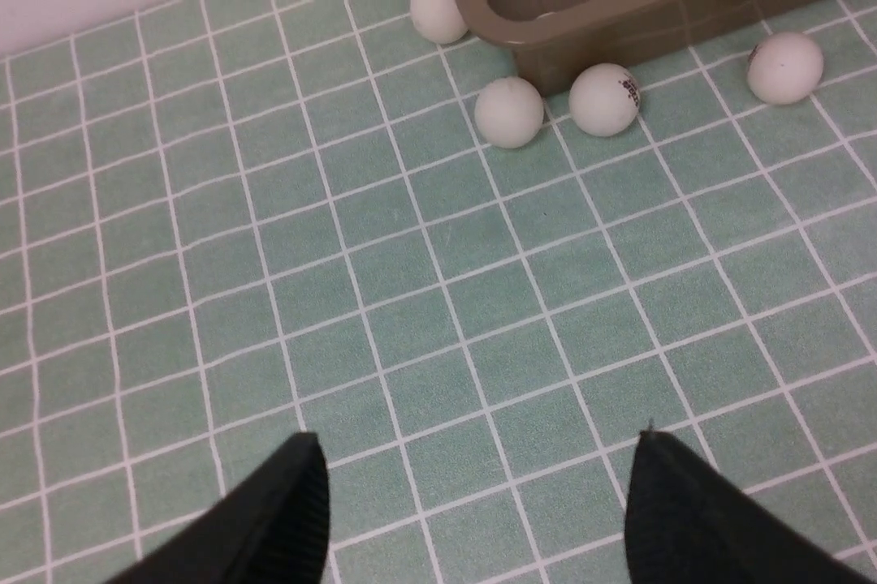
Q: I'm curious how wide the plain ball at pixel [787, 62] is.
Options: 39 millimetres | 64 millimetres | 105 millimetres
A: 39 millimetres
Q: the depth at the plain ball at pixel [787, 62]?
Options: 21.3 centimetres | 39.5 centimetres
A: 39.5 centimetres
